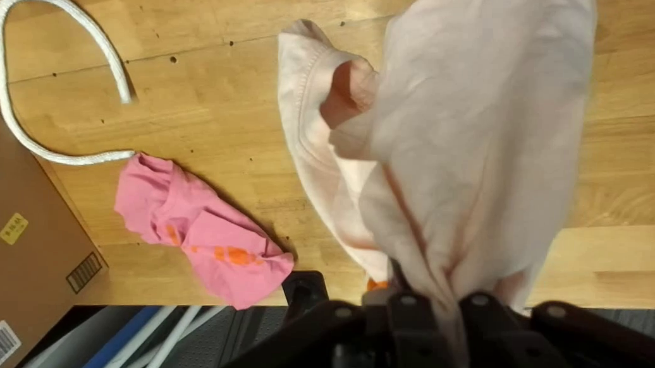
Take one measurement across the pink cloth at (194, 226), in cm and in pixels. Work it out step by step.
Actual size ≈ 30.8 cm
Edge pixels: (121, 171), (275, 288)
Size in pixels = √((275 - 121)² + (288 - 171)²) = 193 px
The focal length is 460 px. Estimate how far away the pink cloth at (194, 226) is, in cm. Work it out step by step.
Distance from the camera = focal length · actual size / size in pixels = 460 · 30.8 / 193 = 73.4 cm
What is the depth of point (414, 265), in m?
0.149
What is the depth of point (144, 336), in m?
1.313
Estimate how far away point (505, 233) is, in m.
0.157
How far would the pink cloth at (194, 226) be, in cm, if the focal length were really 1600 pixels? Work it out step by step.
Distance from the camera = focal length · actual size / size in pixels = 1600 · 30.8 / 193 = 255.3 cm
